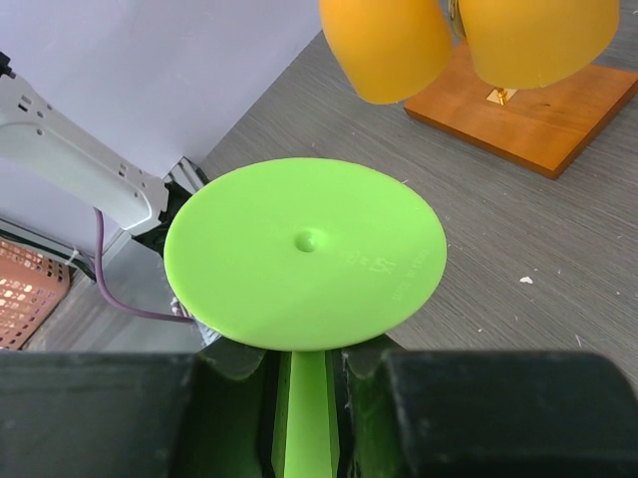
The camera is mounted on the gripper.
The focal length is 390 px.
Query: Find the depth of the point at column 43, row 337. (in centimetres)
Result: 80.5 centimetres
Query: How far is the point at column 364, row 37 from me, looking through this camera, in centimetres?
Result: 25.6 centimetres
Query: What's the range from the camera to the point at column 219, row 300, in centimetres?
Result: 9.1 centimetres
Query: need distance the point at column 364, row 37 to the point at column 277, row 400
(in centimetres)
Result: 24.3 centimetres
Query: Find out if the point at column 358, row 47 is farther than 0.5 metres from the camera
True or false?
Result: false
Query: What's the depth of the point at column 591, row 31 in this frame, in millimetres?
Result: 213 millimetres
